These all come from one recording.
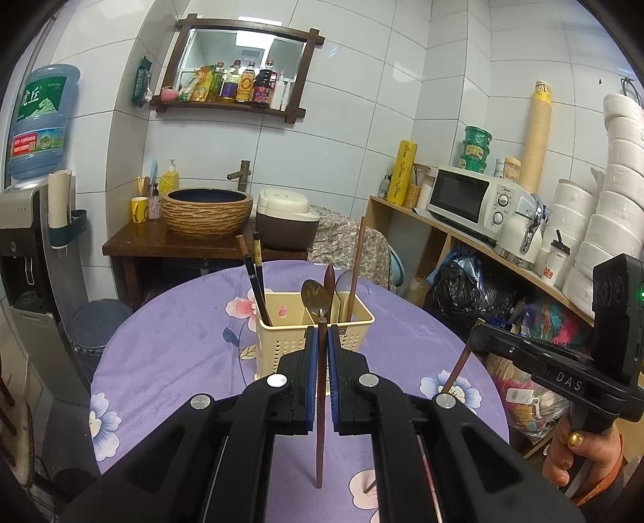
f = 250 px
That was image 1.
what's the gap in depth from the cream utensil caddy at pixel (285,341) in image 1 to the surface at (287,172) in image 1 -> 0.93 m.
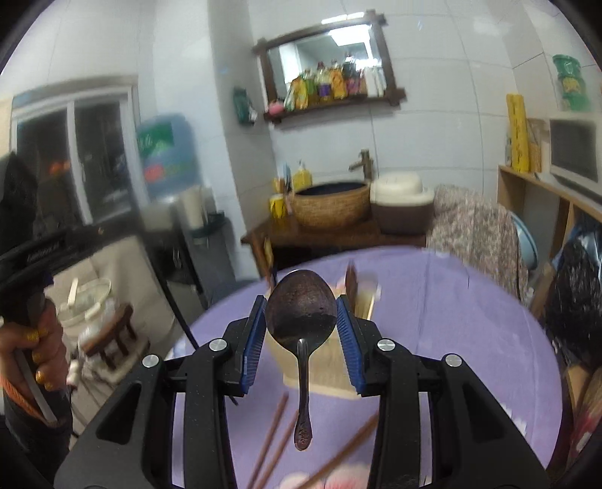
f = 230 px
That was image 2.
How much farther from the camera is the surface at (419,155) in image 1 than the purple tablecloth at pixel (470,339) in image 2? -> 0.96 m.
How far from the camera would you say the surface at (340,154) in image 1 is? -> 1.25 m.
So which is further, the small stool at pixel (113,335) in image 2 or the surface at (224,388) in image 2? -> The small stool at pixel (113,335) in image 2.
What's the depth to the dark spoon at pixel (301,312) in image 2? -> 0.11 m.
